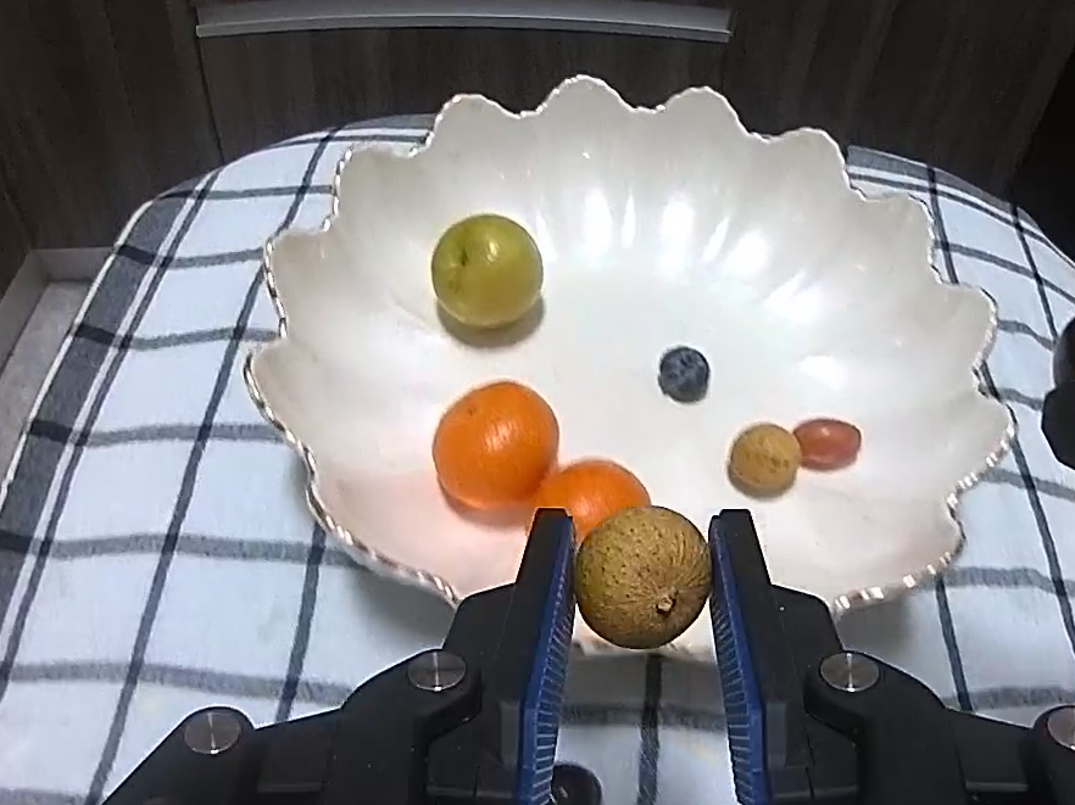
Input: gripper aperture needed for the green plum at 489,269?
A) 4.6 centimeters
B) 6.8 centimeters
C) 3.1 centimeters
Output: A
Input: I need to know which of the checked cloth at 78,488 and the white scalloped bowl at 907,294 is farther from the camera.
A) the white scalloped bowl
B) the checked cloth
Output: A
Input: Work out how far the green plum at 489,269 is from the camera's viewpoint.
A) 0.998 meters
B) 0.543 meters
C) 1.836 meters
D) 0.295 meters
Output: D
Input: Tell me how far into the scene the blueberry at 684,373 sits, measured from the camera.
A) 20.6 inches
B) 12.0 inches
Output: B
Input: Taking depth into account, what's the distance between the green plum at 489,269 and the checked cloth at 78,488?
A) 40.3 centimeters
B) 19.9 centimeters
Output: B
